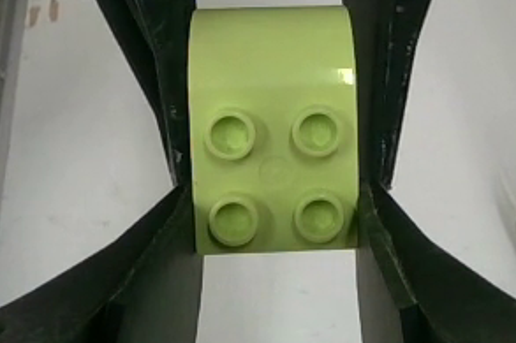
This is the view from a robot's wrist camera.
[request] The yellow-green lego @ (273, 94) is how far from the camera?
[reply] 13.4 cm
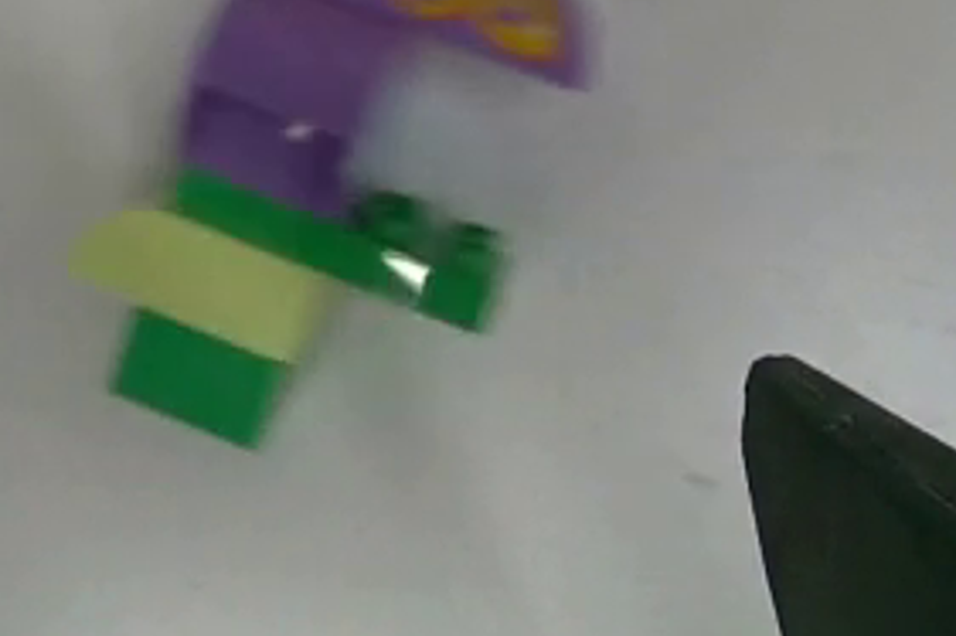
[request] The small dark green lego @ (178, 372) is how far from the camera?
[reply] 25.6 cm
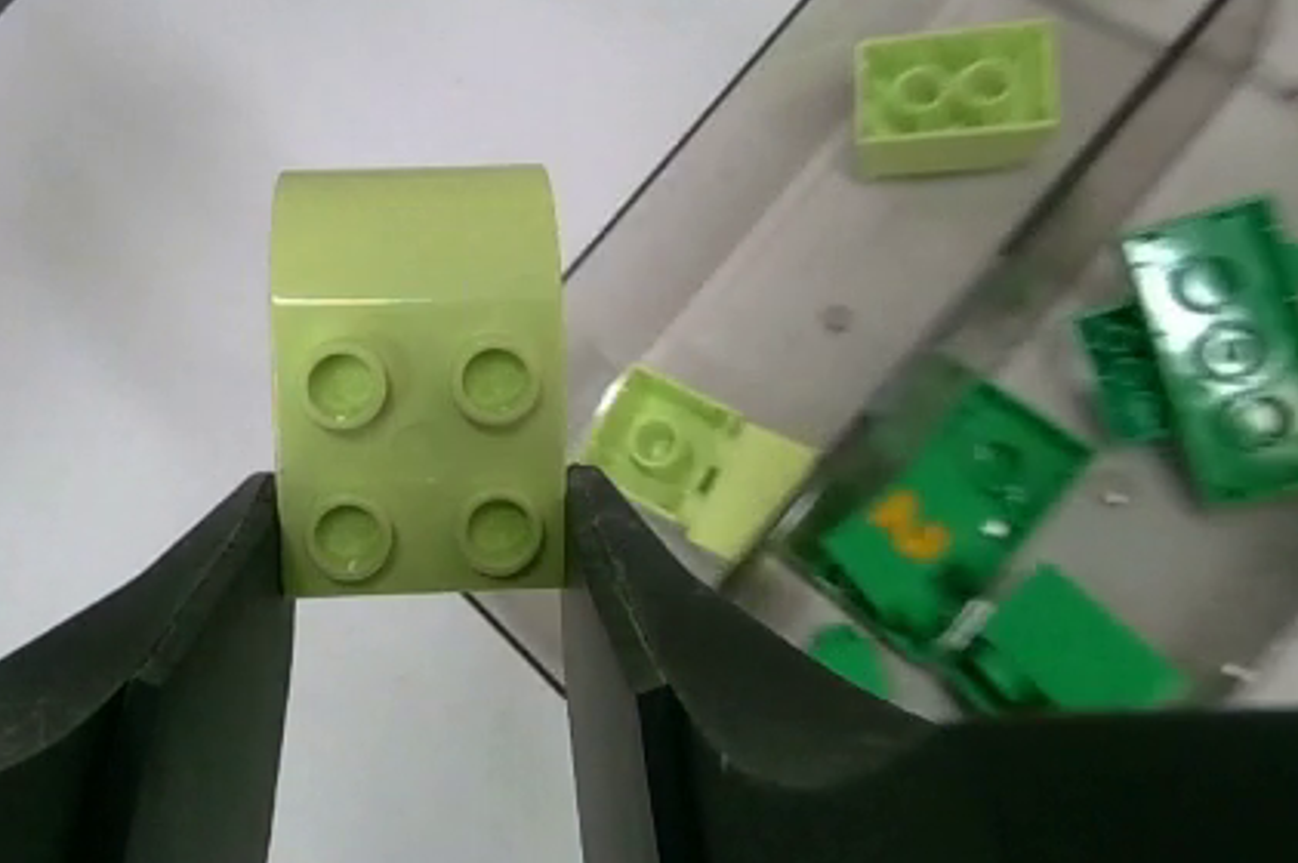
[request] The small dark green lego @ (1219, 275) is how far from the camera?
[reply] 26.7 cm
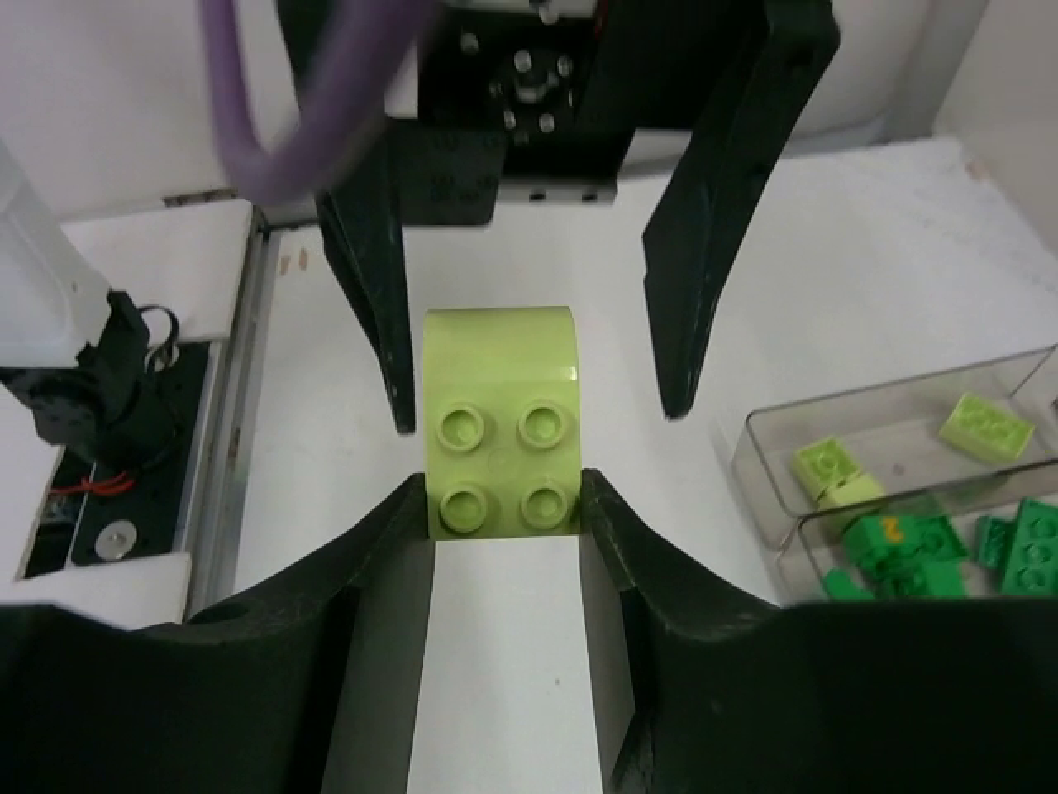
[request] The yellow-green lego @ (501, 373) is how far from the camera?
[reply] 13.5 cm
